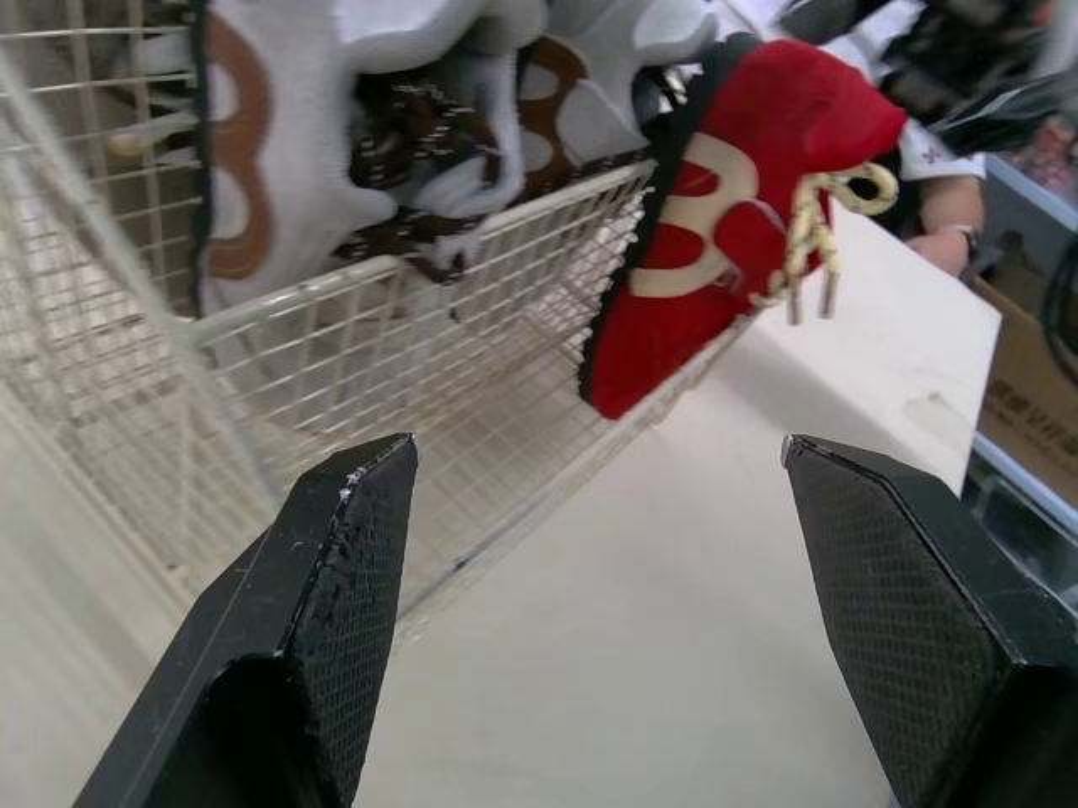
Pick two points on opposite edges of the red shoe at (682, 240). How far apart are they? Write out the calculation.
Actual size ≈ 14.3 cm
Opposite edges: (585, 355), (836, 59)
Size in the image = √((836 − 585)² + (355 − 59)²) = 388 px
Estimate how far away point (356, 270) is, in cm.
15.6
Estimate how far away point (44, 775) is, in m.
0.190
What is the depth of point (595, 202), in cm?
24.6
